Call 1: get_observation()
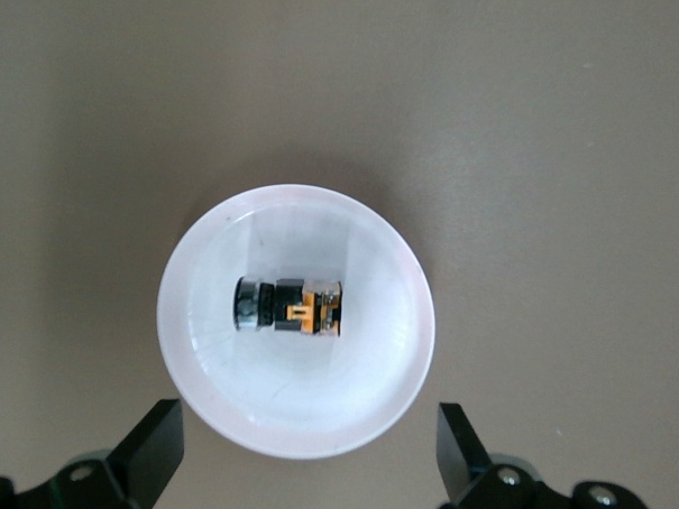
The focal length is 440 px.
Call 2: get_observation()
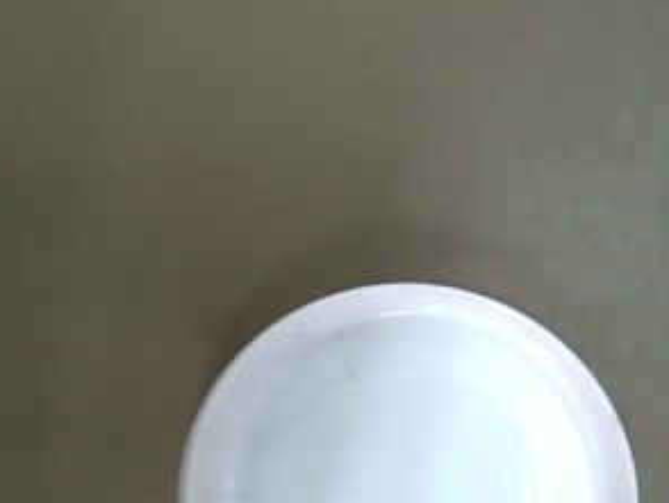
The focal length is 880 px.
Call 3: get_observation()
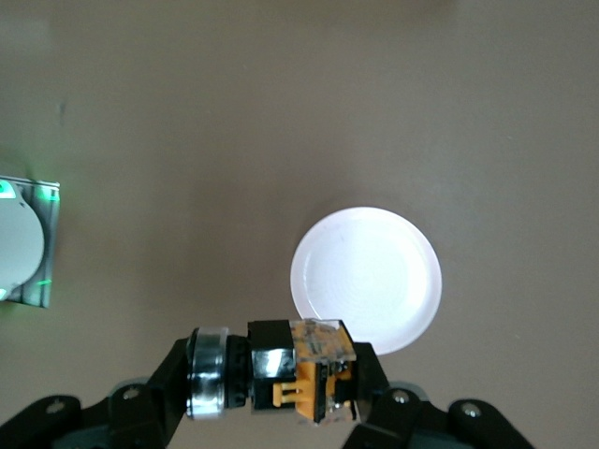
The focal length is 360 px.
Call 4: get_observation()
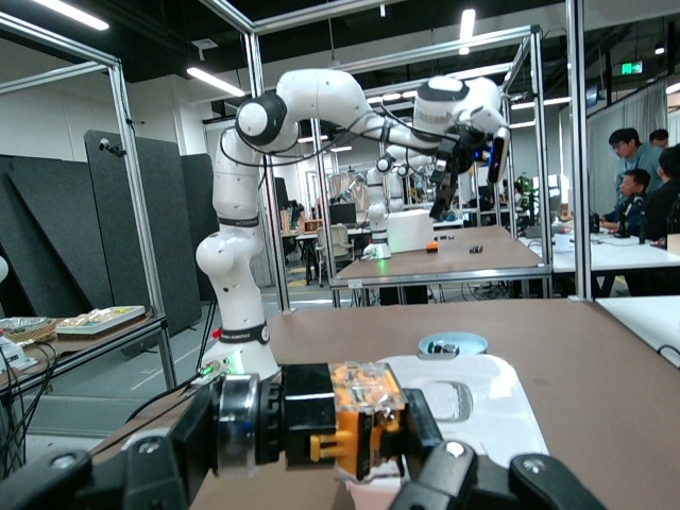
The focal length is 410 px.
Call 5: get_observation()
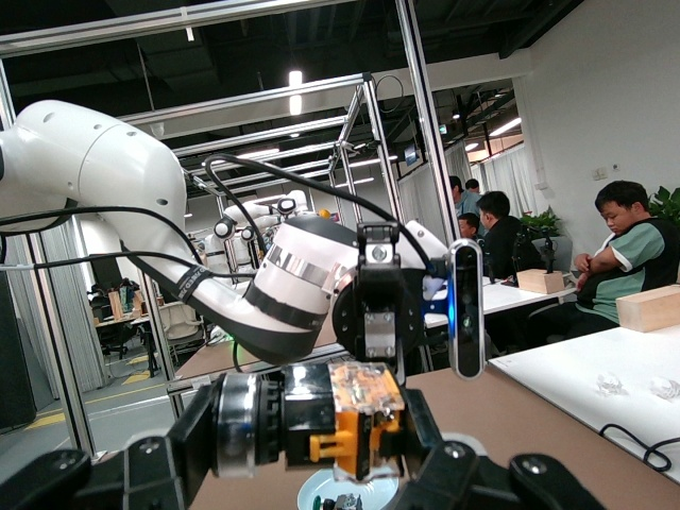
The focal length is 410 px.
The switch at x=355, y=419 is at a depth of 125mm.
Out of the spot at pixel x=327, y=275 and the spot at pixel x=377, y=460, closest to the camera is the spot at pixel x=377, y=460.
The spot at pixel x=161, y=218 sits 433mm from the camera.
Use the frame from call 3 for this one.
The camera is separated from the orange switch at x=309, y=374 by 132mm.
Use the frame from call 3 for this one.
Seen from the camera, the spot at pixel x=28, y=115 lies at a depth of 560mm.
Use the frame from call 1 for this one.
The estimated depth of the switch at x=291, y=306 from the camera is 266mm.
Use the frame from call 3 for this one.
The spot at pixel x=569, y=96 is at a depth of 419mm.
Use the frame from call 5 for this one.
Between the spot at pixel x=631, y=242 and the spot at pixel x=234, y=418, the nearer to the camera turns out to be the spot at pixel x=234, y=418.
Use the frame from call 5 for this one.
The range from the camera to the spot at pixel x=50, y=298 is 1071mm.
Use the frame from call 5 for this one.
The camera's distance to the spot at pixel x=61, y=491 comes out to 96mm.
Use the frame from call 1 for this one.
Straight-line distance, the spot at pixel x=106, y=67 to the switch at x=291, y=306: 209mm.
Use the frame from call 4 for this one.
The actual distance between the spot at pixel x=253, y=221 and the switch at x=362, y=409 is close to 925mm.
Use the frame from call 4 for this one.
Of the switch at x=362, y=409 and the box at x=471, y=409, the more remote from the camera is the box.
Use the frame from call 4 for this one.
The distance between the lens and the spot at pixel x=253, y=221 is 1019mm.
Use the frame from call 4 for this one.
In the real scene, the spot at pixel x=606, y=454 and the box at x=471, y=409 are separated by 290mm, point to point.
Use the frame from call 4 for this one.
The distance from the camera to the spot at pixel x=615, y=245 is 2520mm.
